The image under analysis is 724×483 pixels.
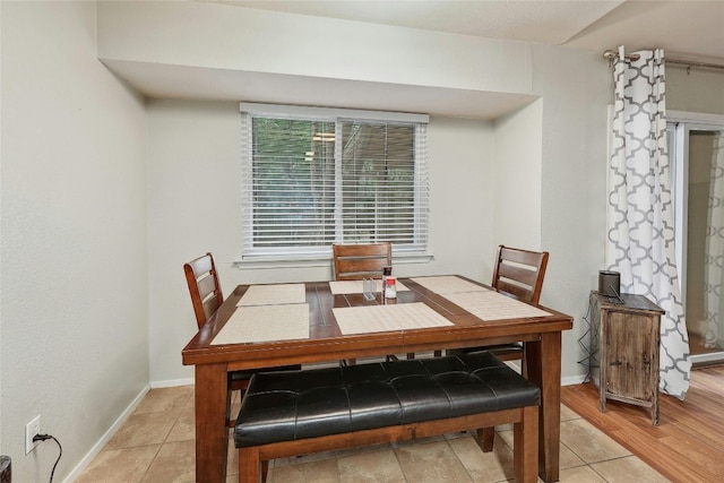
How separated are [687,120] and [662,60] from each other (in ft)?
2.15

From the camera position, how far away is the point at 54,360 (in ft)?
4.37

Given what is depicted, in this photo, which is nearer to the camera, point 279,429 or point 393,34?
point 279,429

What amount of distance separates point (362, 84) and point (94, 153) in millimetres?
1506

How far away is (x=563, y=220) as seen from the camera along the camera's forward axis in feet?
7.40

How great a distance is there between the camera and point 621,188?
220cm

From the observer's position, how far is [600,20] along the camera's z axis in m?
1.96

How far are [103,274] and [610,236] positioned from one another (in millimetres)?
3199

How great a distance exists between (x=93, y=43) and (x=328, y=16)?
1.24 metres

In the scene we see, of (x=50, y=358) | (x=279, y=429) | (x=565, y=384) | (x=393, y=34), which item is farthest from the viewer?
(x=565, y=384)

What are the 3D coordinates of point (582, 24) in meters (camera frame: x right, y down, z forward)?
(1.33, -1.31, 1.92)

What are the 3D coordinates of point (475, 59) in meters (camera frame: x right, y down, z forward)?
(0.74, -1.18, 2.07)

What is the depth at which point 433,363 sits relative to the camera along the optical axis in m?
1.52

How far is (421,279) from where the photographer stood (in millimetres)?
2123

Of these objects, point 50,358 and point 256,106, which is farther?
point 256,106

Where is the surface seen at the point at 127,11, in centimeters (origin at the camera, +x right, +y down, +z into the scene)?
(-125, -122, 169)

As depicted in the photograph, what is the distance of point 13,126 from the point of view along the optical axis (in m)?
1.15

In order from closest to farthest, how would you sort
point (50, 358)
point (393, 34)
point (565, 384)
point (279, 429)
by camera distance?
point (279, 429)
point (50, 358)
point (393, 34)
point (565, 384)

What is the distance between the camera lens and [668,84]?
248cm

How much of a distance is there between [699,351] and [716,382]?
38 centimetres

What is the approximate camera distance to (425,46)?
2.00m

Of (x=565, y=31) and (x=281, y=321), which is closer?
(x=281, y=321)

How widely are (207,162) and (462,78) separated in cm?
183
